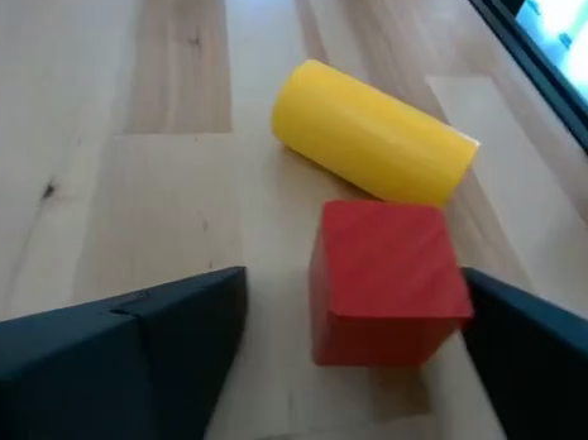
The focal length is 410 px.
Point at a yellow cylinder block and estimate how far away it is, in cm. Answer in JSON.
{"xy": [371, 134], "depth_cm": 11.8}
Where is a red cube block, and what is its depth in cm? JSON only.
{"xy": [387, 282], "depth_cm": 8.4}
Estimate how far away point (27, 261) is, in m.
0.110
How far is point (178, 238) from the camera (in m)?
0.121
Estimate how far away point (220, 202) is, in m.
0.130
